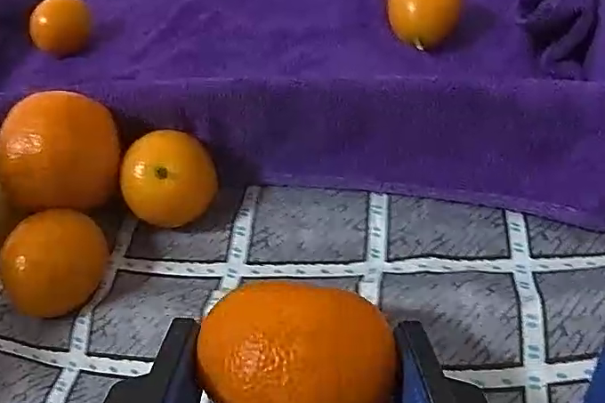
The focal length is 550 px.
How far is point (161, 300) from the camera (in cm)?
15.9
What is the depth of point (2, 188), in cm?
16.5
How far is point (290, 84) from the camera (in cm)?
16.2
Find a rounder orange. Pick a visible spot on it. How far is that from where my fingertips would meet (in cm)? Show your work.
Where the fingertips would meet: at (301, 347), depth ≈ 12.9 cm
Rounder orange: at (298, 362), depth ≈ 9.9 cm
Forward = object depth − fingertip depth = 9.9 − 12.9 = -3.0 cm
Right of the fingertips ≈ -0.1 cm
Down from the fingertips ≈ -0.5 cm
Distance = √(forward² + right² + down²) = √((-3.0)² + (-0.1)² + (-0.5)²) = 3.0 cm
